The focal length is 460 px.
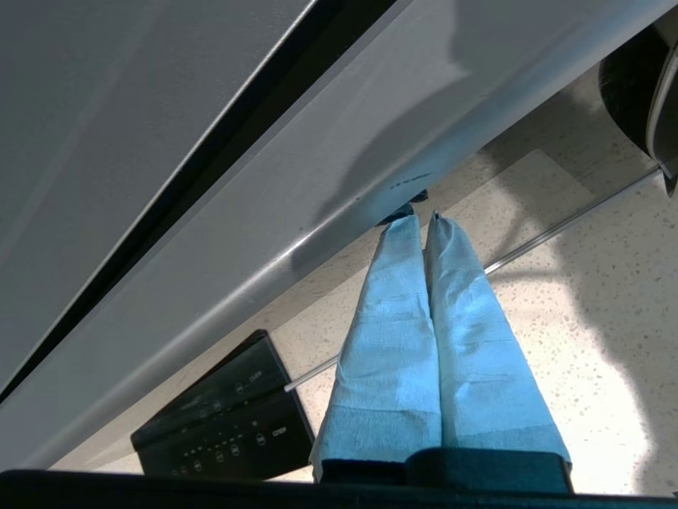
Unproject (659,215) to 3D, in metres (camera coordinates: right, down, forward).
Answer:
(0.208, -0.025, 0.277)

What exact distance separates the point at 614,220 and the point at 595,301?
0.192 feet

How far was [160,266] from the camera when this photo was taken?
0.136 metres

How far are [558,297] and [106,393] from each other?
0.286 meters

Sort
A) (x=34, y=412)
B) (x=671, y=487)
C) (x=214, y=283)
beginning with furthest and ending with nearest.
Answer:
(x=671, y=487), (x=34, y=412), (x=214, y=283)

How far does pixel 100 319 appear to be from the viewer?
0.501 ft

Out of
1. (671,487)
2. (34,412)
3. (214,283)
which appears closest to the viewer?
(214,283)

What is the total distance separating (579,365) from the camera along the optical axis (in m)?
0.314

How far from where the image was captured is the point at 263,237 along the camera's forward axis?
118mm

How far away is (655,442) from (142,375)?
0.329m

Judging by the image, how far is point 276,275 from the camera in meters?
0.122

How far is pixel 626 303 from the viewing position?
0.981ft

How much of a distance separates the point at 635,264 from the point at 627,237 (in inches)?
0.75

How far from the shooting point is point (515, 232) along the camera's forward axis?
0.328 m

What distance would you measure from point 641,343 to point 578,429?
0.076m

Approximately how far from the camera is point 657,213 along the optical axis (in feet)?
0.912

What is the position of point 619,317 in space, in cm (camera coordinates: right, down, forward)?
(19.7, 4.4, 30.2)

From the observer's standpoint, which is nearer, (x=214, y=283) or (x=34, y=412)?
(x=214, y=283)

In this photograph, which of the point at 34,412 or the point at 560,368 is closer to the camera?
the point at 34,412

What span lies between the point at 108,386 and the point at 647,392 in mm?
326

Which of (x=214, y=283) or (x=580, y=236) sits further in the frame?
(x=580, y=236)

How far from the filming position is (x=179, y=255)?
0.430ft

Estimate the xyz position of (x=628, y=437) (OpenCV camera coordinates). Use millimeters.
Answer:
(203, 128, 300)
